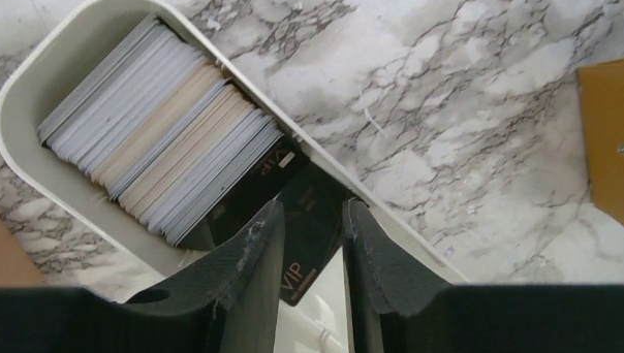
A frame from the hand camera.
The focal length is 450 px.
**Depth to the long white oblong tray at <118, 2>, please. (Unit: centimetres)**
20.5 cm

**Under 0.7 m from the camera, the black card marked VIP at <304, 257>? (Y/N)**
Y

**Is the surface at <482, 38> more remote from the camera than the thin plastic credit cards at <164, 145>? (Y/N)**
Y

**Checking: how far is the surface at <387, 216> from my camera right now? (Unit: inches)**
11.6 in

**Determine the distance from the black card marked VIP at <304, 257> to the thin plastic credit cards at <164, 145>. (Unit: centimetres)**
11.8 cm

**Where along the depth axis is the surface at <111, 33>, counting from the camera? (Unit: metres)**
0.224 m

